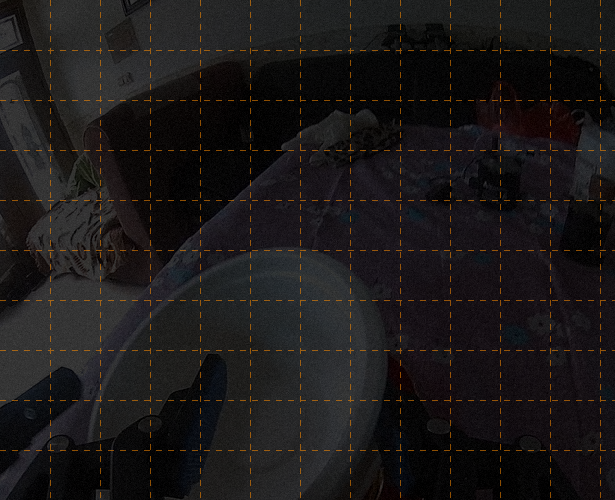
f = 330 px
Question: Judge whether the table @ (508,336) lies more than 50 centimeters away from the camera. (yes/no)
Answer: no

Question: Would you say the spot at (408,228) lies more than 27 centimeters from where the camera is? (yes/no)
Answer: yes

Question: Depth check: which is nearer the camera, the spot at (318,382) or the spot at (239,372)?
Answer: the spot at (318,382)

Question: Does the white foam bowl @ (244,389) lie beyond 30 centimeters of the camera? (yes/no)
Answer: no

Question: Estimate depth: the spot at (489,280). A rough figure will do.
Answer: roughly 28 centimeters

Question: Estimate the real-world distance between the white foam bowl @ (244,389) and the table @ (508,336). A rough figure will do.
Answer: roughly 21 centimeters

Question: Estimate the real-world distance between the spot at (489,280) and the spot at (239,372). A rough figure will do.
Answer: roughly 24 centimeters

